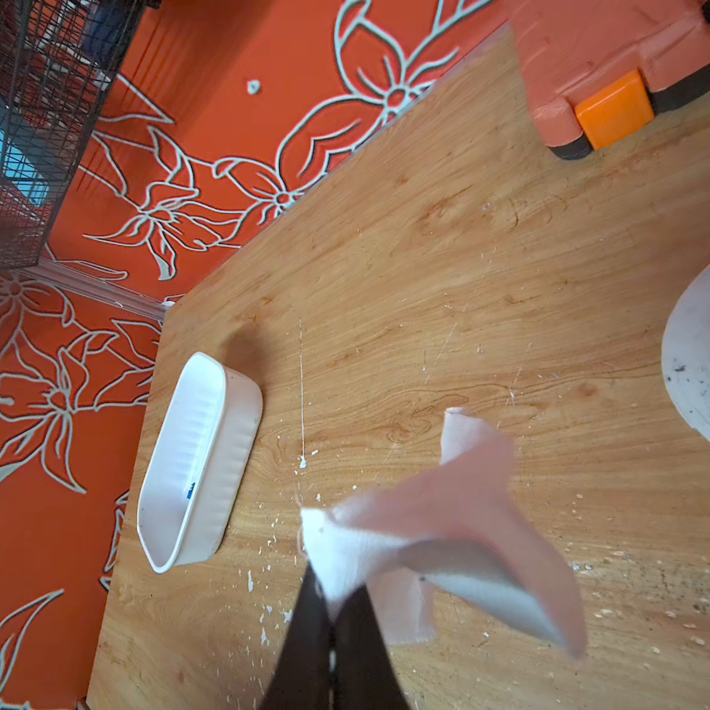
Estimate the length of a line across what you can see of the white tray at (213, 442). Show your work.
True size ~ 25.2 cm
Opposite edges: (162, 572), (228, 368)
Size in pixels = sqrt((228 - 162)**2 + (572 - 368)**2) = 214 px
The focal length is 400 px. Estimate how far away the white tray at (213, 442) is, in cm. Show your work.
Distance from the camera = focal length * true size / size in pixels = 400 * 25.2 / 214 = 47.1 cm
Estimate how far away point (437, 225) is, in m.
0.380
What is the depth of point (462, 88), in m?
0.404
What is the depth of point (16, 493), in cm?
73.7
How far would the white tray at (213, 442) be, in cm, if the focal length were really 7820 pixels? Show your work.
Distance from the camera = focal length * true size / size in pixels = 7820 * 25.2 / 214 = 920.9 cm
